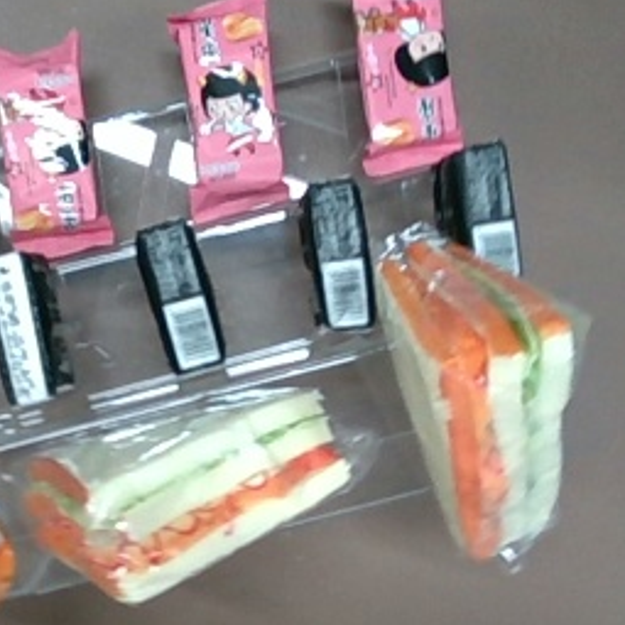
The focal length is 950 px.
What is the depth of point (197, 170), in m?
0.54
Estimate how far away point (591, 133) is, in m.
0.59
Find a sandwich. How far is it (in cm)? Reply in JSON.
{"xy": [153, 503], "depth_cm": 36.5}
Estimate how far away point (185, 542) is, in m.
0.37
